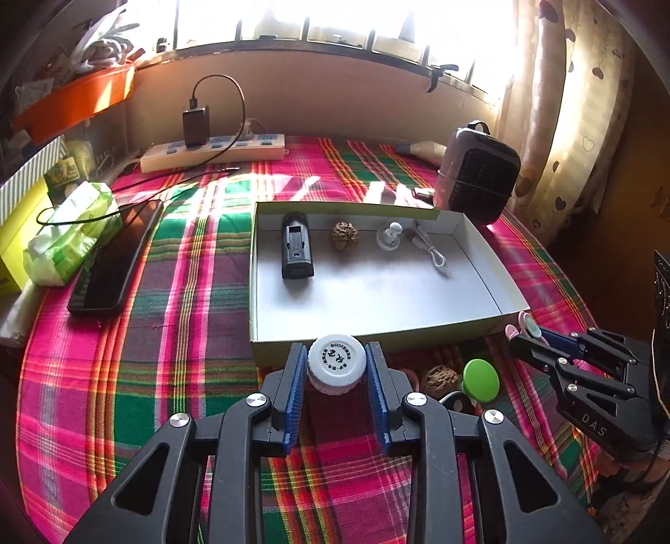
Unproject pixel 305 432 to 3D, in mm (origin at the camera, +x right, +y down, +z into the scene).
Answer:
(-18, 91, 140)

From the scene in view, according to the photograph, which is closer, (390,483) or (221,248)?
(390,483)

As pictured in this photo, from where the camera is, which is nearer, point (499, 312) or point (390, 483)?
point (390, 483)

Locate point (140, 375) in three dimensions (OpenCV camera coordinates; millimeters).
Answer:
(-138, 65, 137)

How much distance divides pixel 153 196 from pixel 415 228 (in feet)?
1.043

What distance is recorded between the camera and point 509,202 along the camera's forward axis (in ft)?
1.499

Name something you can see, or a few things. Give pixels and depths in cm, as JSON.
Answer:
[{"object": "shallow white cardboard box", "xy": [268, 352], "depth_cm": 14.5}, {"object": "round white-capped bottle", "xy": [337, 362], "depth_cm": 11.0}]

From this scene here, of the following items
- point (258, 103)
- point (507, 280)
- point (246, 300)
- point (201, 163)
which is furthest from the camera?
point (258, 103)

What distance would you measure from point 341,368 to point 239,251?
0.544 feet

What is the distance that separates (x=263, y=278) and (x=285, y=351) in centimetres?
8.2

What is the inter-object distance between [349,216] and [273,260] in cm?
9.1

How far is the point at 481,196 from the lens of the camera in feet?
0.971

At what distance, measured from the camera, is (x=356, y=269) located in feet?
0.766

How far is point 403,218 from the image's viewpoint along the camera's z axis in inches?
10.64

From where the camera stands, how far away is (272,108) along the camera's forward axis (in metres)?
0.439

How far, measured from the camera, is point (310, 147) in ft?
1.426

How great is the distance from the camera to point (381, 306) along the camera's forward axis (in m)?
0.212

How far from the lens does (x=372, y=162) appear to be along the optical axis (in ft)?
1.411
